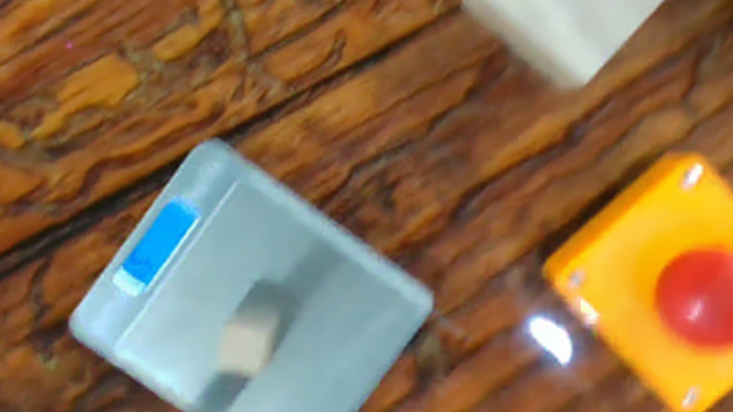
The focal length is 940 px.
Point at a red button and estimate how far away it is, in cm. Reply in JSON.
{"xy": [711, 293], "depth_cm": 33.6}
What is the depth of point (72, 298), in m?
0.423
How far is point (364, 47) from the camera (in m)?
0.417
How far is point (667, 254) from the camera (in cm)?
35.9
